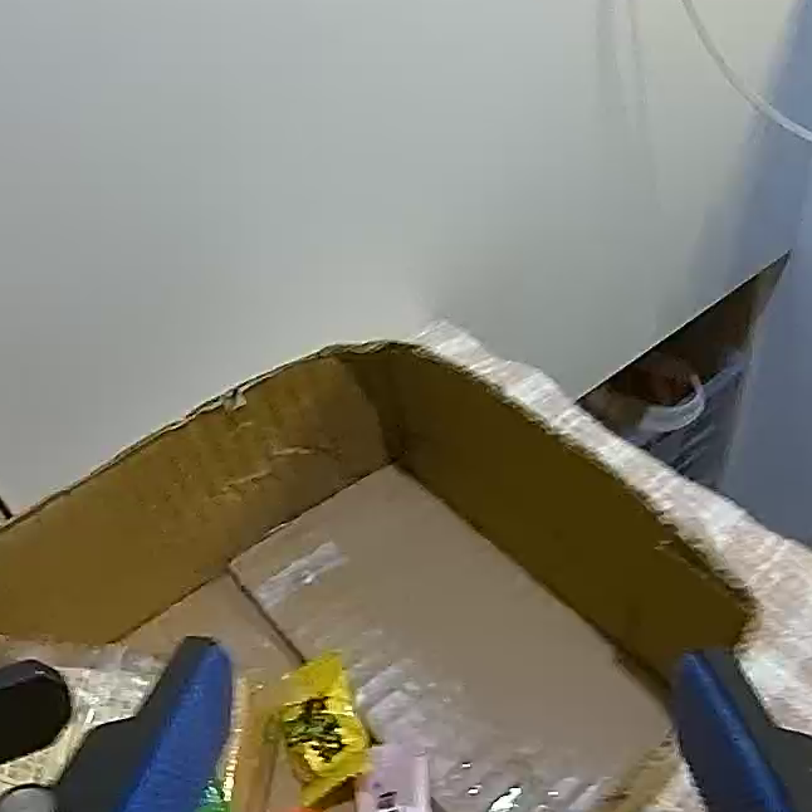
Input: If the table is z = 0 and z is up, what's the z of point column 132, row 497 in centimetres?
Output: 4.7 cm
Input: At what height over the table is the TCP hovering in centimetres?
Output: 10.3 cm
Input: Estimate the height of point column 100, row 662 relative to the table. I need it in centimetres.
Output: 4.8 cm
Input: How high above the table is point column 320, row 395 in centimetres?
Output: 4.5 cm
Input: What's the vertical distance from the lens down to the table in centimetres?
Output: 22.1 cm
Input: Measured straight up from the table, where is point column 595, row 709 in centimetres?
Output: 0.0 cm
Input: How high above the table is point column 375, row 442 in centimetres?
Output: 1.6 cm
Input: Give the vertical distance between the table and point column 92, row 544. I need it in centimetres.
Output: 4.1 cm
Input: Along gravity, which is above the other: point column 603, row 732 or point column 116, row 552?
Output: point column 116, row 552
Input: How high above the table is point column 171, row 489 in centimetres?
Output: 4.2 cm
